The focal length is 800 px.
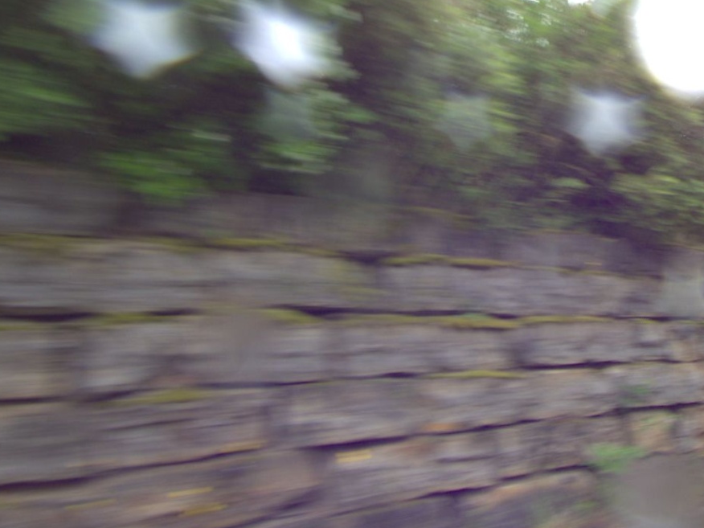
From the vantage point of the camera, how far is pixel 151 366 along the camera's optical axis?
3974mm

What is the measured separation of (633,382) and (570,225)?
141 centimetres

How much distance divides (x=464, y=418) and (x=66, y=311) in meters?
2.35

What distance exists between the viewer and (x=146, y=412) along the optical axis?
12.6ft

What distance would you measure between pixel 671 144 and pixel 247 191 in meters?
3.34

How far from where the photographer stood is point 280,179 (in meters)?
5.04

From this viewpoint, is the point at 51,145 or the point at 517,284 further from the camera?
the point at 517,284

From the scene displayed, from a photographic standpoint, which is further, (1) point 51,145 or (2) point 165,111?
(2) point 165,111

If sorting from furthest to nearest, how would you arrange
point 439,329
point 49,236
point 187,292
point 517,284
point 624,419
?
point 624,419
point 517,284
point 439,329
point 187,292
point 49,236

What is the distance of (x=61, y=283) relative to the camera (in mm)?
3842

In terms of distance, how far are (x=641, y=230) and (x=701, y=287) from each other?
752 millimetres

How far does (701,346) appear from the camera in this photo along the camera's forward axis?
685cm

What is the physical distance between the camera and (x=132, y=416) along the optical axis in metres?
3.81

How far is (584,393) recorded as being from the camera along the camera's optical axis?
18.7 ft

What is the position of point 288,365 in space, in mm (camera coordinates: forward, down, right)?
(4353, 526, -331)

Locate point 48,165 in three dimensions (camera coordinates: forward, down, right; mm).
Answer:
(3975, -429, -1384)

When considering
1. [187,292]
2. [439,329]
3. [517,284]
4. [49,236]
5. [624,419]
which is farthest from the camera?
[624,419]

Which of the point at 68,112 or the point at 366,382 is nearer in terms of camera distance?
the point at 68,112

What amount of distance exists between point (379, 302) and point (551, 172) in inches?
108

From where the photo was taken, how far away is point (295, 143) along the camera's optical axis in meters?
4.44

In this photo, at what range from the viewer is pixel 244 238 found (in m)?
4.41

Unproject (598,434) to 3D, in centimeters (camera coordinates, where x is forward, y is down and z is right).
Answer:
(562, 120, 181)

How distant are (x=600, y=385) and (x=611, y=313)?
25.6 inches
